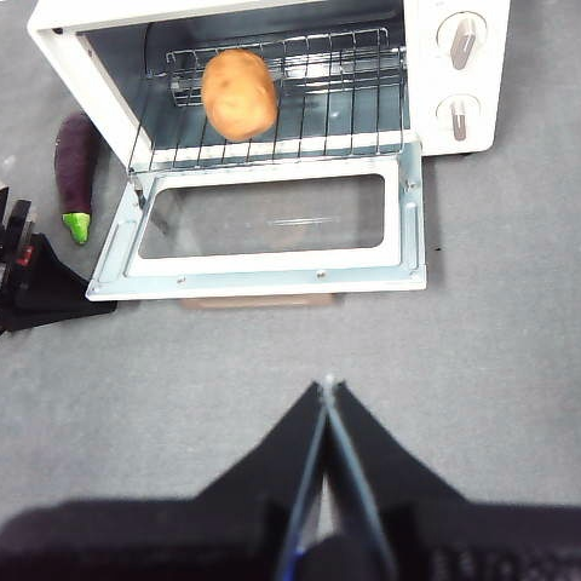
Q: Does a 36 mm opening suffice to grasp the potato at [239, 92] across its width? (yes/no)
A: No.
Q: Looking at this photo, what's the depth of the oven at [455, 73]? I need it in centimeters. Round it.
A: Approx. 43 cm.
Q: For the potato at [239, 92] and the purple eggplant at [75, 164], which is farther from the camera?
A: The purple eggplant.
